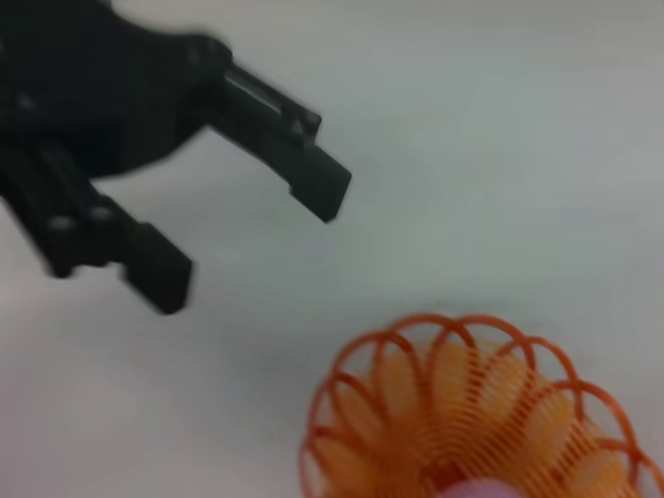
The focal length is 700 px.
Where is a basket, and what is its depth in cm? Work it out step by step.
Position in the image: (412, 418)
Edge pixels: (307, 427), (630, 427)
Size in the image = 630 − 307 = 323 px
True size ≈ 14.2 cm
Distance = focal length × true size / size in the image = 700 × 14.2 / 323 = 30.8 cm
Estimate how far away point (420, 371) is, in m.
0.324
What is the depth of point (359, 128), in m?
0.459
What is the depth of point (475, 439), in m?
0.305
